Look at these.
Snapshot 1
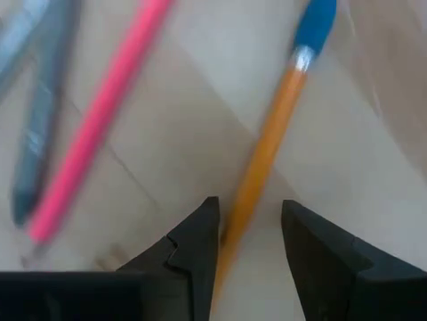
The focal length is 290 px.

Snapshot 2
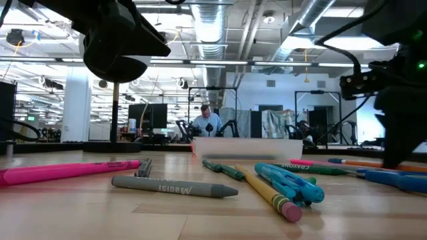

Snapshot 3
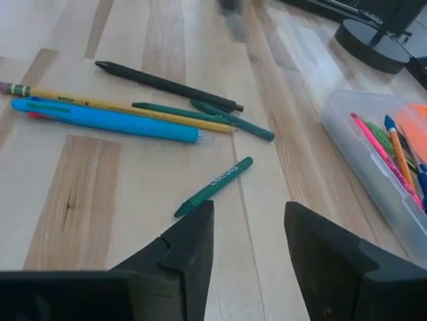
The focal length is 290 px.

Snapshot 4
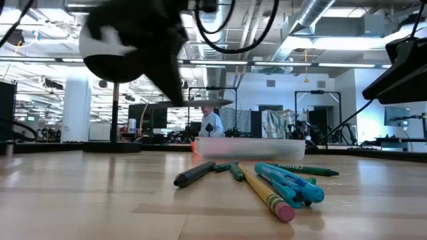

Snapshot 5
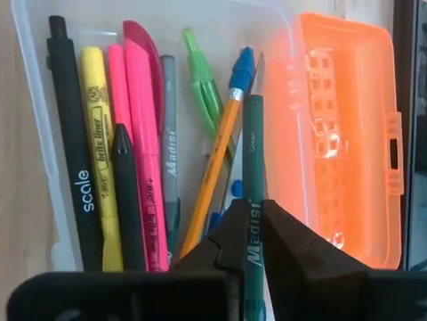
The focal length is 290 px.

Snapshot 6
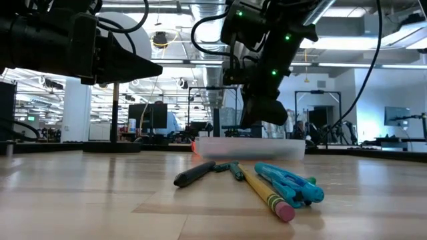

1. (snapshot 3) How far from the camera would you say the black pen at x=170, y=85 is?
28.1 centimeters
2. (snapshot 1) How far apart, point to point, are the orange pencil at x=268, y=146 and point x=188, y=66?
3.9 centimeters
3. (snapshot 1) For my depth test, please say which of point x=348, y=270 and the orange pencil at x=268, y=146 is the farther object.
the orange pencil at x=268, y=146
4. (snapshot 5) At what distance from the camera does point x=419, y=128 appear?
226.6 centimeters
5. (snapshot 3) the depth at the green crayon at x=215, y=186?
21.9 centimeters
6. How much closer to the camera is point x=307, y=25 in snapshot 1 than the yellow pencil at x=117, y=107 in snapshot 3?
14.0 centimeters
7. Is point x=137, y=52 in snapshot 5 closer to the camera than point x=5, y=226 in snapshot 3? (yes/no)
yes
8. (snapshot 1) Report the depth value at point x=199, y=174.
10.4 centimeters
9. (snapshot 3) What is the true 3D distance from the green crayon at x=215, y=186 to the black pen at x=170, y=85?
11.8 centimeters
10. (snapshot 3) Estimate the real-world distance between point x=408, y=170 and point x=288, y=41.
28.4 centimeters
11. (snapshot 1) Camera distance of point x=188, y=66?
10.1 centimeters
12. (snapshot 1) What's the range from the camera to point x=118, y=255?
10.5 centimeters
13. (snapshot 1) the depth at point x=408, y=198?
10.9 centimeters
